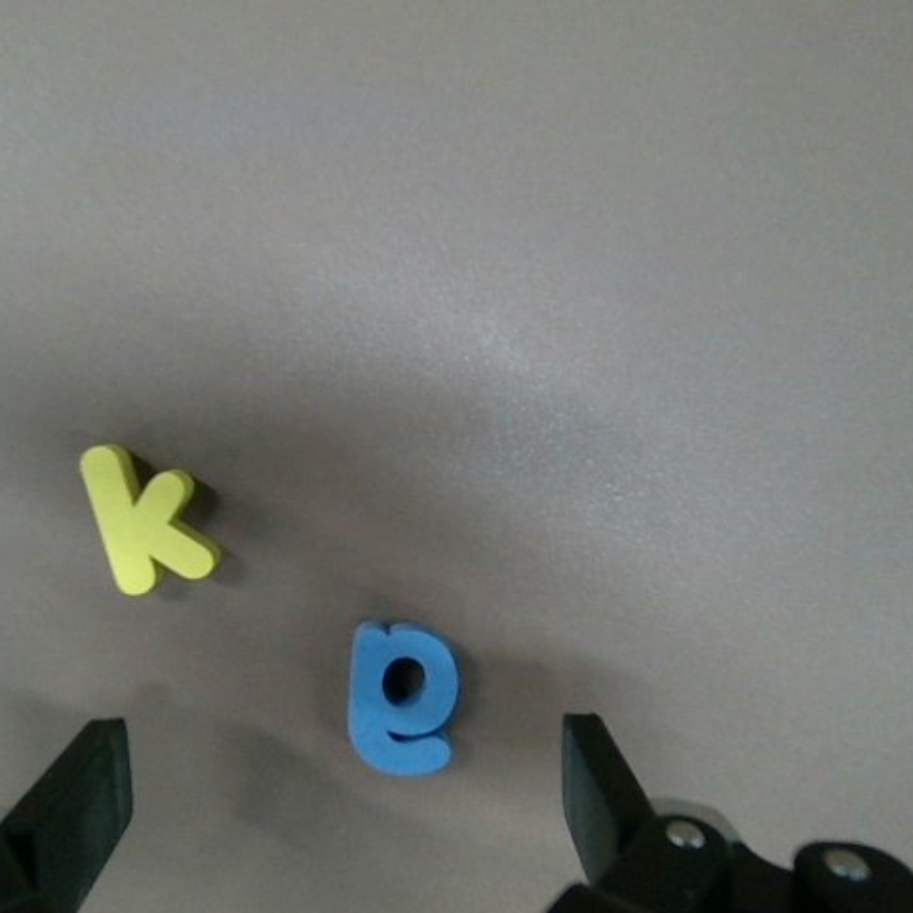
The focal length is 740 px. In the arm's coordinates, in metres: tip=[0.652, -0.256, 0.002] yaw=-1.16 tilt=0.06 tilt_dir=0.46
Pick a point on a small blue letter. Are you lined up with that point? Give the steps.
Small blue letter: pixel (402, 697)
Where the gripper would land: (347, 727)
Offset right in the picture ≈ 0.013 m
Offset up in the picture ≈ 0.005 m
Picture right, in the arm's axes = (cos(yaw), sin(yaw)) = (cos(-1.16), sin(-1.16)) = (0.399, -0.917)
Picture up, in the arm's axes = (-sin(yaw), cos(yaw)) = (0.917, 0.399)
Move = offset right × picture right + offset up × picture up = 0.013 × (0.399, -0.917) + 0.005 × (0.917, 0.399) = (0.010, -0.010) m
Goal = tip + move = (0.652, -0.256) + (0.010, -0.010) = (0.662, -0.266) m
Length of the move = √(0.010² + (-0.010)²) = 0.014 m
Lined up (within 0.02 m)? 0.014 < 0.02, so yes
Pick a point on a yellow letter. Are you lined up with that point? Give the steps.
Yellow letter: pixel (145, 516)
Where the gripper would land: (347, 727)
Offset right in the picture ≈ -0.042 m
Offset up in the picture ≈ 0.048 m
Picture right, in the arm's axes = (cos(yaw), sin(yaw)) = (cos(-1.16), sin(-1.16)) = (0.399, -0.917)
Picture up, in the arm's axes = (-sin(yaw), cos(yaw)) = (0.917, 0.399)
Move = offset right × picture right + offset up × picture up = -0.042 × (0.399, -0.917) + 0.048 × (0.917, 0.399) = (0.027, 0.058) m
Goal = tip + move = (0.652, -0.256) + (0.027, 0.058) = (0.679, -0.198) m
Length of the move = √(0.027² + 0.058²) = 0.064 m
Lined up (within 0.02 m)? 0.064 ≥ 0.02, so no
